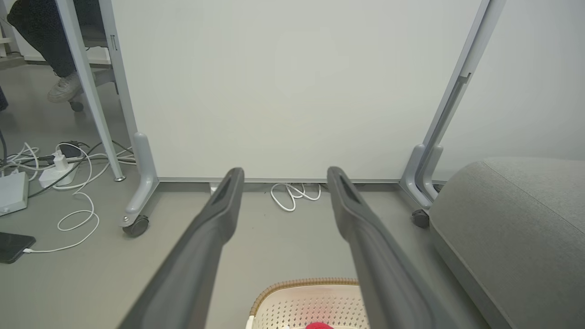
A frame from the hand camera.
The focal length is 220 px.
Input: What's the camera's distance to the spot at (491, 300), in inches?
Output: 17.5 inches.
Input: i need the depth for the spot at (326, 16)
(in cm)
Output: 56.5 centimetres.
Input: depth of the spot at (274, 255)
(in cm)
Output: 63.4 centimetres.
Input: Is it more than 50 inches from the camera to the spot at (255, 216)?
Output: No.
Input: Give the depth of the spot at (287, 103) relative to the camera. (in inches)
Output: 26.6 inches.
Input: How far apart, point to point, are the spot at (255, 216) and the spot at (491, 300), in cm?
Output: 63.5 centimetres.
